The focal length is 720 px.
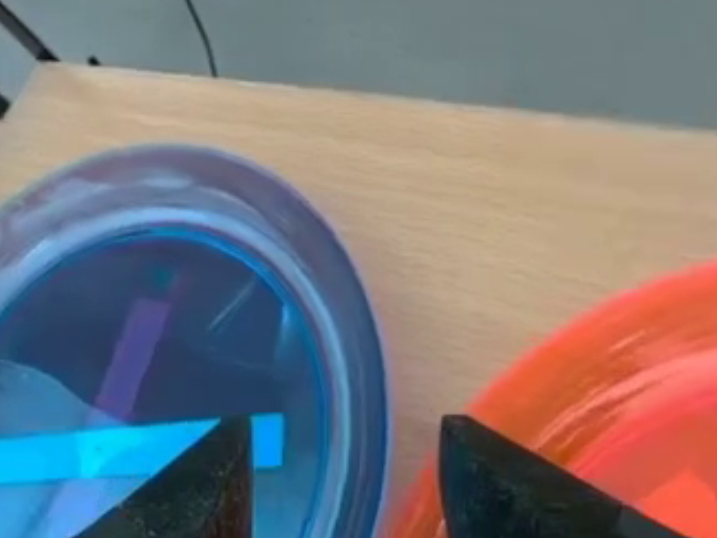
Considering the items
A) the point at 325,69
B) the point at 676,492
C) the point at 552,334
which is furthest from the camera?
the point at 325,69

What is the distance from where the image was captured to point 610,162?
15.8 centimetres

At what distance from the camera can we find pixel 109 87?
0.23 m

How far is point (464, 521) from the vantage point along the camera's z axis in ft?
0.31

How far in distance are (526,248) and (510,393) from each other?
0.04 metres

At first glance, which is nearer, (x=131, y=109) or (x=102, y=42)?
(x=131, y=109)

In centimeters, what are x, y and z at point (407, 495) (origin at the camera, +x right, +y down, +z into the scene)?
(0.9, 4.4, 13.9)

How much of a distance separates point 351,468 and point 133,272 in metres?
0.09

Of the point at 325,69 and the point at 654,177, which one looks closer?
the point at 654,177

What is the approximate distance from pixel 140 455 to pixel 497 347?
0.285 ft

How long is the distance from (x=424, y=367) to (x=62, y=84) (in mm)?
164

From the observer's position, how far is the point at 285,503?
14.6 centimetres

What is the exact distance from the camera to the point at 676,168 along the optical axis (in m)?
0.15

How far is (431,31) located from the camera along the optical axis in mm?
1489

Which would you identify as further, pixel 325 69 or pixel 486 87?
pixel 325 69

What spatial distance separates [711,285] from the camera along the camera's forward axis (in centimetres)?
12.8

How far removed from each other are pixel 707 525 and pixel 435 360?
57mm

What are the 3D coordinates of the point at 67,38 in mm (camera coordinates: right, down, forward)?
(-793, -626, 1917)

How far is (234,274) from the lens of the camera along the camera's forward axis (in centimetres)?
17.3

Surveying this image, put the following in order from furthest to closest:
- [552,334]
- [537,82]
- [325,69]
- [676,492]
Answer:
[325,69] > [537,82] > [552,334] > [676,492]

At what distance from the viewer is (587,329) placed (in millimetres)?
133

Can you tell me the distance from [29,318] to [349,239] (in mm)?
96

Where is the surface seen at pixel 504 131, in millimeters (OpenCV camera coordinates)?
(32, -31, 169)
